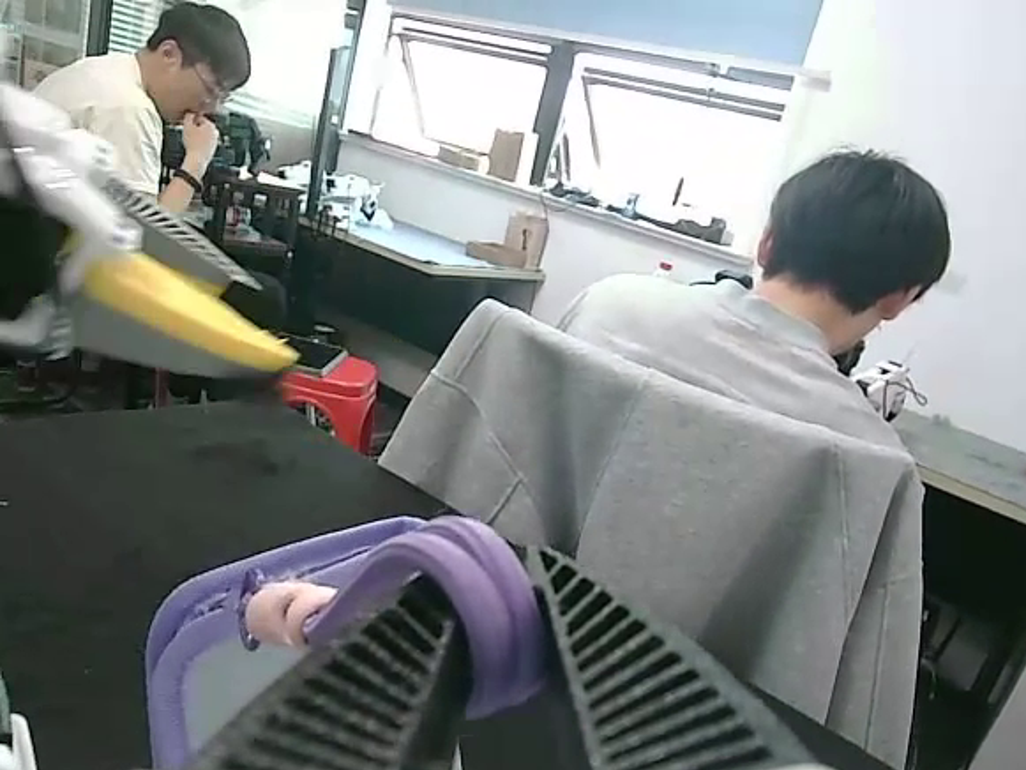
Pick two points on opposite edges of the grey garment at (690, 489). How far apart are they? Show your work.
Real size ~ 57.6 cm
Endpoints: (447, 350), (918, 619)
Apparent size = sqrt((918 - 447)**2 + (619 - 350)**2) = 542 px
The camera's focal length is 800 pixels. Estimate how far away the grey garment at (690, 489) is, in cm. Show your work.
Depth = focal length * real size / apparent size = 800 * 57.6 / 542 = 85.0 cm
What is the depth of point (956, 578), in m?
1.81
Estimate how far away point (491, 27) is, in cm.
260.7
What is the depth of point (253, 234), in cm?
236.7
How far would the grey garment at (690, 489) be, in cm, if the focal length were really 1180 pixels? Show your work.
Depth = focal length * real size / apparent size = 1180 * 57.6 / 542 = 125.4 cm
